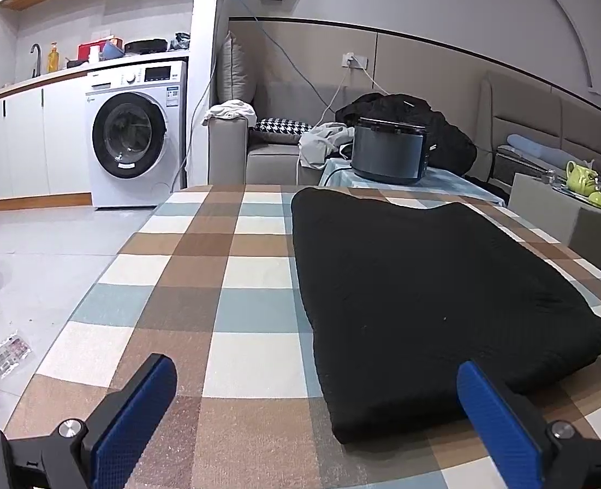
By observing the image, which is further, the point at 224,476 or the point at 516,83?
the point at 516,83

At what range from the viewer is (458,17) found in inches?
92.23

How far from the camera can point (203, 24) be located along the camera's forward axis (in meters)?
1.719

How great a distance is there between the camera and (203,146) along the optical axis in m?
2.089

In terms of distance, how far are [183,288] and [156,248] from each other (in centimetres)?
11.5

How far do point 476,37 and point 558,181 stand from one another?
7.613 ft

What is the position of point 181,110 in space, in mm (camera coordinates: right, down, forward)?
(-766, -862, 1950)

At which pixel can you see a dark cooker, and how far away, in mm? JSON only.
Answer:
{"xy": [388, 148], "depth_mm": 1244}

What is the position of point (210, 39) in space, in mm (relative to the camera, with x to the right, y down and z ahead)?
(-572, -1285, 1776)

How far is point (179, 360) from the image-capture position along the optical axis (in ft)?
0.798

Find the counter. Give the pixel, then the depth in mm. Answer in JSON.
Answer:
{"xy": [77, 70], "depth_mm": 1758}

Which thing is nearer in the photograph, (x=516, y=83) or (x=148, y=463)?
(x=148, y=463)

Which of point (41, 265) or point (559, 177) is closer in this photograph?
point (559, 177)

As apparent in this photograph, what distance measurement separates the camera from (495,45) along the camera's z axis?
96.71 inches

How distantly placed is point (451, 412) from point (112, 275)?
1.225ft

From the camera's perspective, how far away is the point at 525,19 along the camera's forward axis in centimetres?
233.2

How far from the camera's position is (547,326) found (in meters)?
0.247

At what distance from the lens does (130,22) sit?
2.093 m

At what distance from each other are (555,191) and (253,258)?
100.8cm
